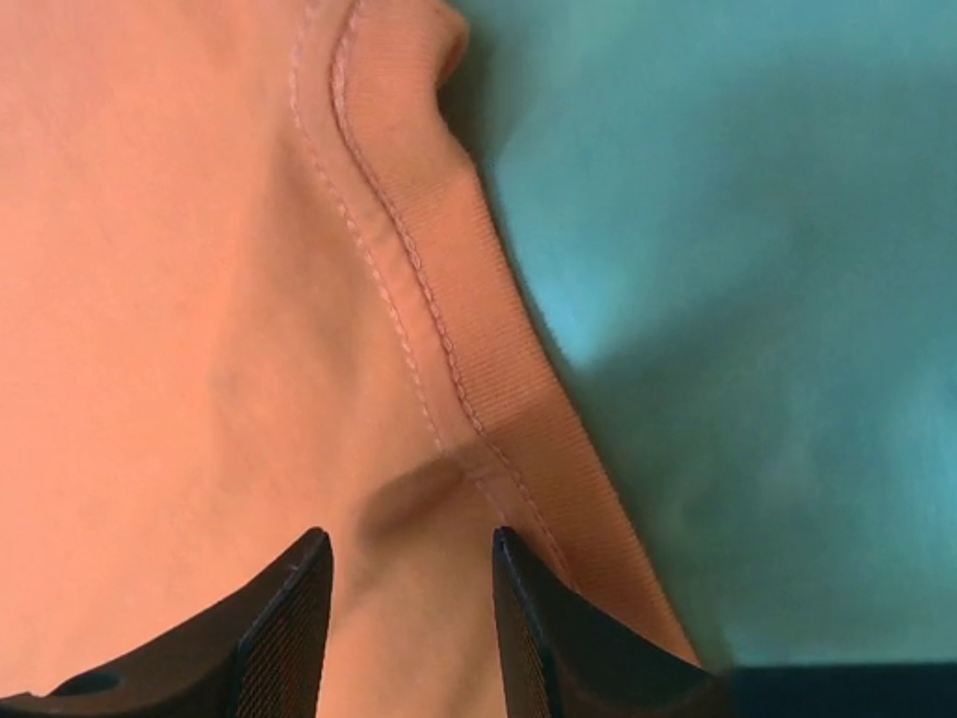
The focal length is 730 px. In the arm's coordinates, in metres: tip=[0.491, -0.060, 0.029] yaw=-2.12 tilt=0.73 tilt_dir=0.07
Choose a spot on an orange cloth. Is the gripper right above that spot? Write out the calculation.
Orange cloth: pixel (183, 309)
Spot straight below the gripper: (432, 527)
Gap right in the picture ≈ -0.061 m
Gap up in the picture ≈ 0.045 m
Picture right, in the arm's axes = (cos(yaw), sin(yaw)) = (cos(-2.12), sin(-2.12)) = (-0.522, -0.853)
Picture up, in the arm's axes = (-sin(yaw), cos(yaw)) = (0.853, -0.522)
Move = gap right × picture right + gap up × picture up = -0.061 × (-0.522, -0.853) + 0.045 × (0.853, -0.522) = (0.070, 0.029) m
Goal = tip + move = (0.491, -0.060) + (0.070, 0.029) = (0.561, -0.031) m
Length of the move = √(0.070² + 0.029²) = 0.076 m
Lined up (within 0.02 m)? 0.076 ≥ 0.02, so no
